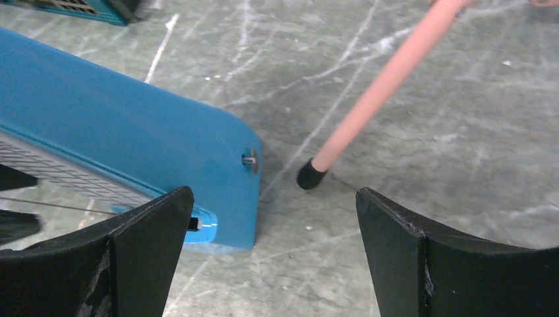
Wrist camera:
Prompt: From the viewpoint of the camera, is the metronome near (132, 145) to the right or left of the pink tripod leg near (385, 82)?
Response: Left

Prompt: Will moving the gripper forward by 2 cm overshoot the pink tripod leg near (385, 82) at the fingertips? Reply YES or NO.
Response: NO

